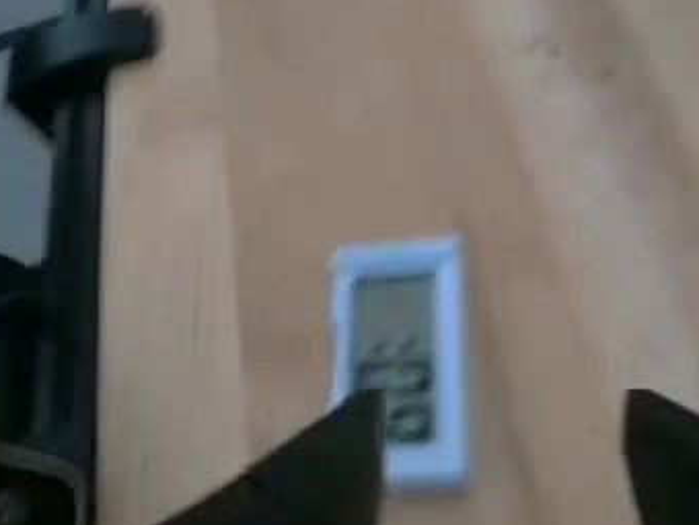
A string stretched from the grey display at (399, 363) to pixel (107, 283) would measure 10.1 cm.
A string stretched from pixel (292, 25) to pixel (691, 264) would measure 16.4 cm.
A string stretched from pixel (107, 101) to pixel (391, 443) would measure 17.3 cm.
A string stretched from pixel (221, 11) to pixel (171, 163) would measure 7.1 cm.
The estimated depth of pixel (107, 101) from the camera is 26.1 cm.
For pixel (691, 264) versus pixel (292, 25), the deeper object is pixel (292, 25).
Out of pixel (171, 163) and the grey display at (399, 363), closest to the camera is the grey display at (399, 363).
Between pixel (107, 283) and pixel (221, 11), the one more in the foreground is pixel (107, 283).
